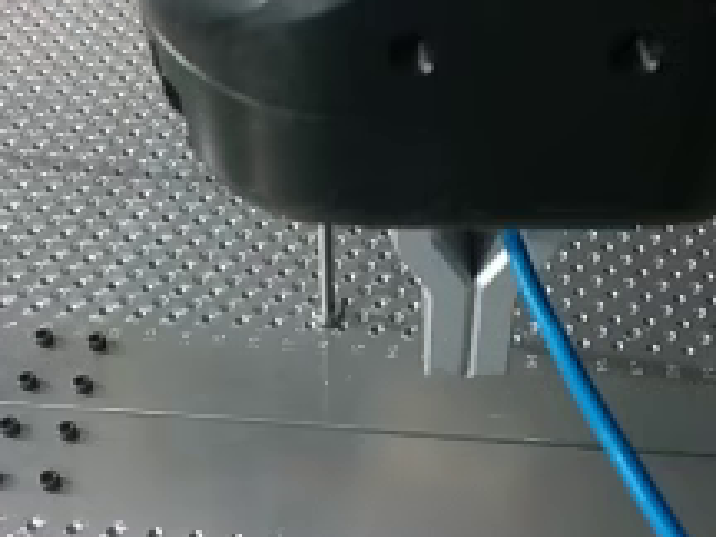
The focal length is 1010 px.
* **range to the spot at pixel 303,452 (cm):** 52.8
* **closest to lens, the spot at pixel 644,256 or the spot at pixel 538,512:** spot at pixel 538,512
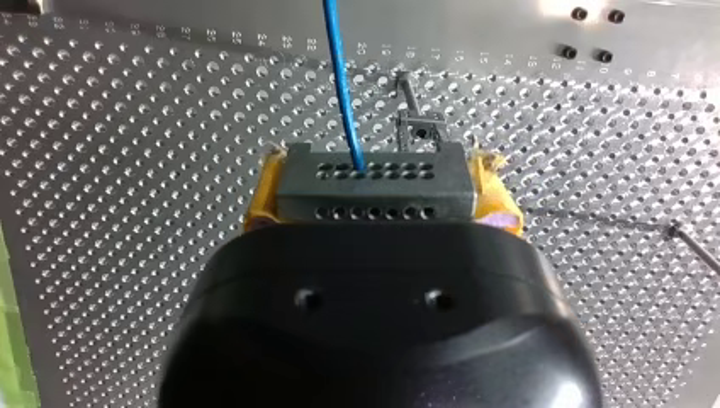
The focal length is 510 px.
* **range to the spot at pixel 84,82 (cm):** 42.5
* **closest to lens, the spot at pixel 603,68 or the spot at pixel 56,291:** spot at pixel 603,68
